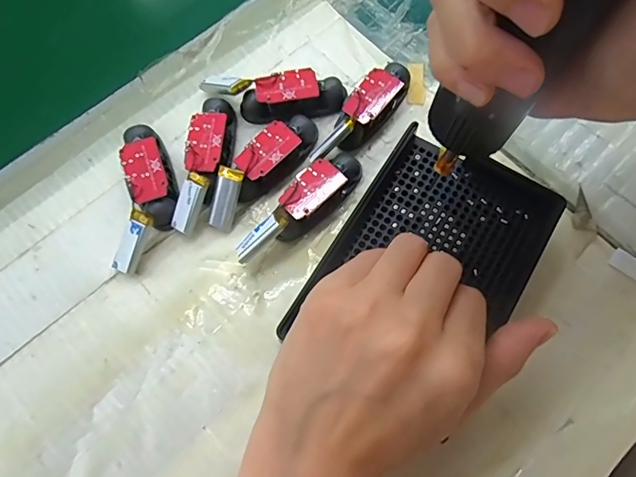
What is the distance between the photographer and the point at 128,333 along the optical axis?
0.232 metres

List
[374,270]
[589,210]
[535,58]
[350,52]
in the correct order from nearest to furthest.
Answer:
1. [535,58]
2. [374,270]
3. [589,210]
4. [350,52]

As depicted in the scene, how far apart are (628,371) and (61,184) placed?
325 millimetres

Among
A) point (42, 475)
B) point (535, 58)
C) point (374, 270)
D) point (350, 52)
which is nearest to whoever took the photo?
point (535, 58)

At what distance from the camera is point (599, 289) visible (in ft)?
0.782

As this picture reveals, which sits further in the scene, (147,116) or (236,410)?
(147,116)

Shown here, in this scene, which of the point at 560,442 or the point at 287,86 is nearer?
the point at 560,442

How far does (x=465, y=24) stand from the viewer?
0.127 meters

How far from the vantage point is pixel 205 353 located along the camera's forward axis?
23.1 centimetres

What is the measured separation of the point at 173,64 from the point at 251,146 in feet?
0.302

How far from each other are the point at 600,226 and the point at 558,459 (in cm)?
12.6

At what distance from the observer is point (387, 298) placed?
154 mm

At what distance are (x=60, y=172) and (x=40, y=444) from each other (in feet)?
0.483

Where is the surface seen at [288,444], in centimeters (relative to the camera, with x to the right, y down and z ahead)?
(-1.1, 7.6, 16.2)

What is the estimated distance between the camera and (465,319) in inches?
6.22

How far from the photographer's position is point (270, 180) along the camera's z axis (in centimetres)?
25.6

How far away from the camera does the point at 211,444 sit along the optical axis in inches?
8.56

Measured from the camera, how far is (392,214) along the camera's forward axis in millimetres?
237

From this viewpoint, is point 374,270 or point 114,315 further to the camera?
point 114,315

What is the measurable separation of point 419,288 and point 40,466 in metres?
0.202

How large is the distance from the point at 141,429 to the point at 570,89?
238 mm

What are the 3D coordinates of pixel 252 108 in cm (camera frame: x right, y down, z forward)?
(-4.0, -7.9, 26.7)

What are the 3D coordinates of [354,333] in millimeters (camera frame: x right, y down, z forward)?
(13, 32, 150)
